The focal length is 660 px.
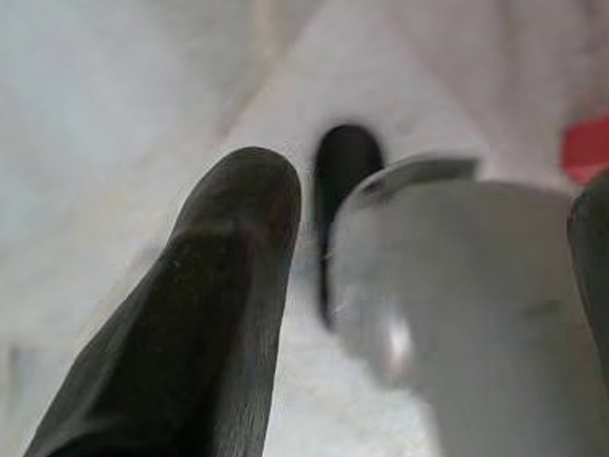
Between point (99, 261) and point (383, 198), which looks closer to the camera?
point (383, 198)

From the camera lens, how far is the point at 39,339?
672 mm

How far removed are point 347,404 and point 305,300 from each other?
11.3cm

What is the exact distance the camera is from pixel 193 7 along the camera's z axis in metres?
0.607

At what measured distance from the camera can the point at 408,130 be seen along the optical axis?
61.2 centimetres

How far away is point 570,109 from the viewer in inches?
23.52

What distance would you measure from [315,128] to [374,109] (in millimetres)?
60

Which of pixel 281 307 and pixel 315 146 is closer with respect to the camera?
pixel 281 307

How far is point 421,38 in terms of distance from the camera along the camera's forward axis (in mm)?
597

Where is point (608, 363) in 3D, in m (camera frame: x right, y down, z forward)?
(0.041, 0.019, 0.087)

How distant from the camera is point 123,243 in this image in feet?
2.142

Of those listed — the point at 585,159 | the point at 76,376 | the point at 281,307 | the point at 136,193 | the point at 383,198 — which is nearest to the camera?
the point at 76,376

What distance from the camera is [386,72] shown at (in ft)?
1.984

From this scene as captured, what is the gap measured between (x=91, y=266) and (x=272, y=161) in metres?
0.593

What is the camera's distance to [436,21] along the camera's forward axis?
0.594 meters

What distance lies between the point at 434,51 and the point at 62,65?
34.6cm

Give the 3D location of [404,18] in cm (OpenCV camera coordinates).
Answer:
(9.2, -19.6, 59.5)

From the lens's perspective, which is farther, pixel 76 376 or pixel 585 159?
pixel 585 159

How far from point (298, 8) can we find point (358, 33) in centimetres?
6.0

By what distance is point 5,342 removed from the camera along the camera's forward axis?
2.215 feet

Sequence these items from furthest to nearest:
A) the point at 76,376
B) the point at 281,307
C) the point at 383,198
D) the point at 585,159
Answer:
1. the point at 585,159
2. the point at 383,198
3. the point at 281,307
4. the point at 76,376

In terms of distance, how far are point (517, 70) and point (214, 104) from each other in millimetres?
288

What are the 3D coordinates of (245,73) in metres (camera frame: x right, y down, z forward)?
(-0.055, -0.145, 0.615)
